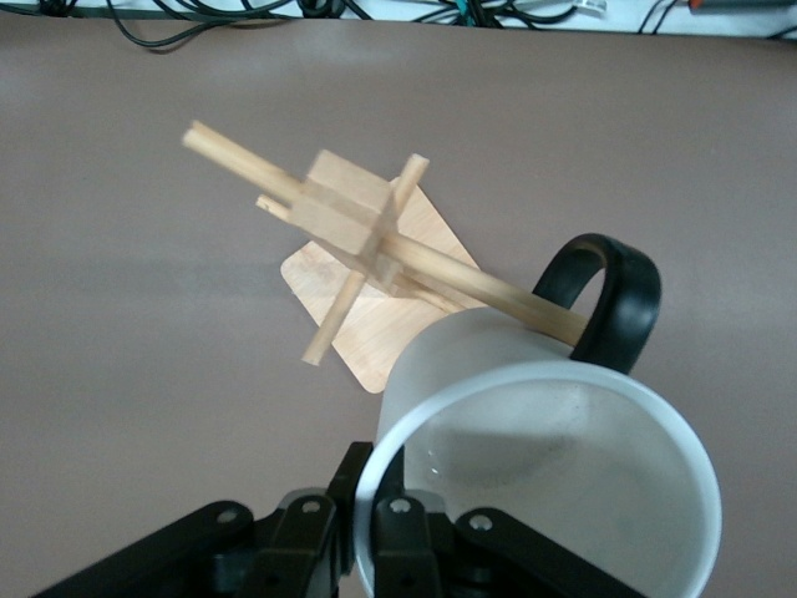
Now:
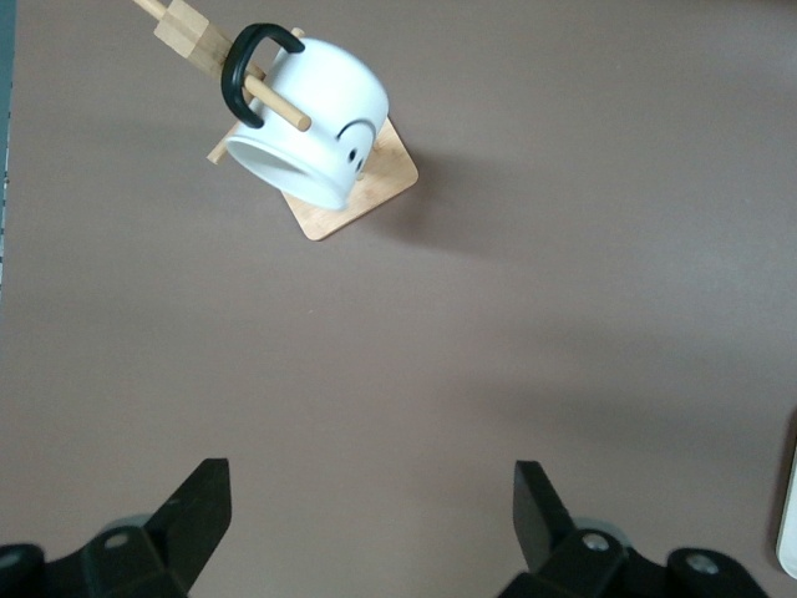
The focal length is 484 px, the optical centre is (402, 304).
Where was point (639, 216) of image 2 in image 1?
[761, 317]
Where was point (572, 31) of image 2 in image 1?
[652, 116]
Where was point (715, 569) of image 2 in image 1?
on the gripper
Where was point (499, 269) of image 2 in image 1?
hidden
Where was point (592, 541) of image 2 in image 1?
on the gripper
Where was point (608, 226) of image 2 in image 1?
[728, 332]
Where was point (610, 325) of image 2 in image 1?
[750, 450]
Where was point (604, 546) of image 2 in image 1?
on the gripper
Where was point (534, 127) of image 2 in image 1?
[626, 227]
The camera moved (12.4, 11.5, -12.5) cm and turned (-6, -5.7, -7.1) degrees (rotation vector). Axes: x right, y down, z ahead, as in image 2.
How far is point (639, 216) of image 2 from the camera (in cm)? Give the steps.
Match in image 1: (761, 317)
Lens distortion: small
With the camera's turn undone = (761, 317) rotated by (6, 5.7, 7.1) degrees = (839, 316)
Parallax in x = 839 − 639 = 200 px
Pixels from centre = 839 − 402 = 437 px
Depth = (focal length × move right − pixels from centre × move ahead) ÷ parallax = (484 × 12.4 − 437 × (-12.5)) ÷ 200 = (6001.6 − (-5462.5)) ÷ 200 = 11464.1 ÷ 200 = 57.3 cm
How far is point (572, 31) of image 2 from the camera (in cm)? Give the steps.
Match in image 1: (652, 116)
Lens distortion: small
With the camera's turn undone = (652, 116) rotated by (6, 5.7, 7.1) degrees = (758, 81)
Parallax in x = 758 − 572 = 186 px
Pixels from centre = 758 − 402 = 356 px
Depth = (focal length × move right − pixels from centre × move ahead) ÷ parallax = (484 × 12.4 − 356 × (-12.5)) ÷ 186 = (6001.6 − (-4450)) ÷ 186 = 10451.6 ÷ 186 = 56.2 cm
